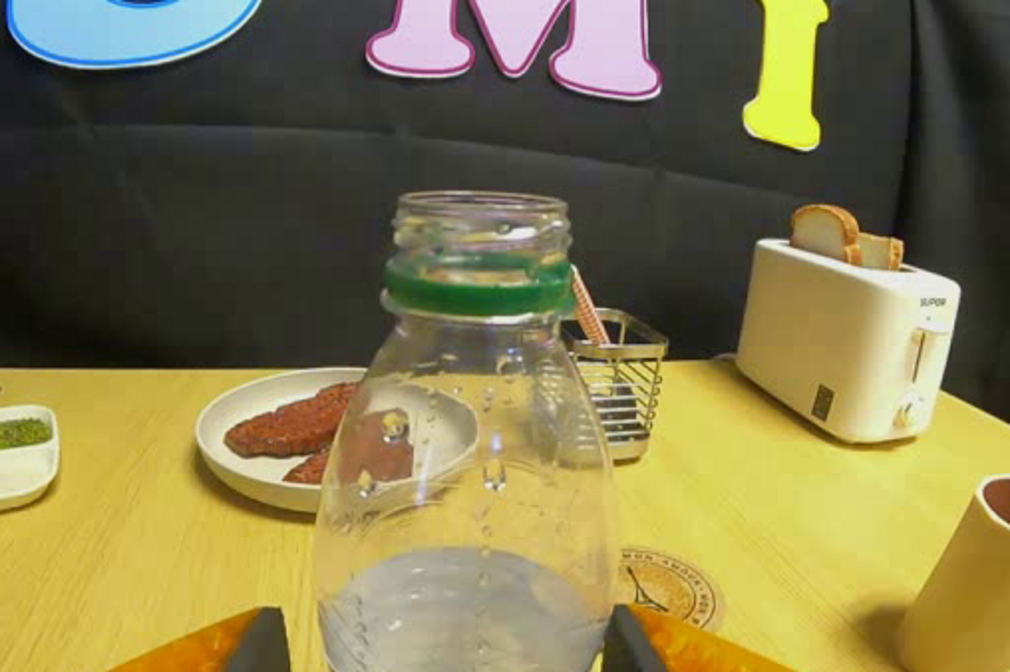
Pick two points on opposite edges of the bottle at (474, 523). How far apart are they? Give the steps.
True size ~ 5.0 cm
Endpoints: (317, 523), (609, 523)
Size in pixels = 609 - 317 = 292 px
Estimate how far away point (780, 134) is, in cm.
74.4
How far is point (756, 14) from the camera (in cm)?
68.1
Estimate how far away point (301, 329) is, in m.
0.619
